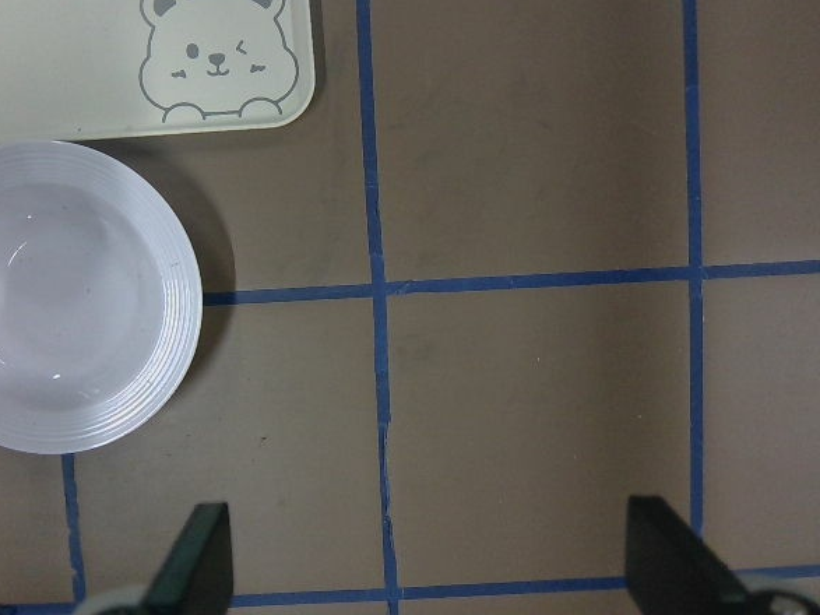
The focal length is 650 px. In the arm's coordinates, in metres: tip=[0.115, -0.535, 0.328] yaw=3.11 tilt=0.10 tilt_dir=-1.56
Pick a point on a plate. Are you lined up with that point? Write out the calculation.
Plate: at (63, 257)
Where the gripper would land: (395, 349)
Error right in the image ≈ -0.245 m
Error up in the image ≈ 0.073 m
Image right, in the arm's axes = (cos(yaw), sin(yaw)) = (cos(3.11), sin(3.11)) = (-1.000, 0.032)
Image up, in the arm's axes = (-sin(yaw), cos(yaw)) = (-0.032, -1.000)
Move = error right × image right + error up × image up = -0.245 × (-1.000, 0.032) + 0.073 × (-0.032, -1.000) = (0.243, -0.081) m
Target = tip + move = (0.115, -0.535) + (0.243, -0.081) = (0.358, -0.616) m
Distance to move = √(0.243² + (-0.081)²) = 0.256 m
Lined up (within 0.02 m)? 0.256 ≥ 0.02, so no
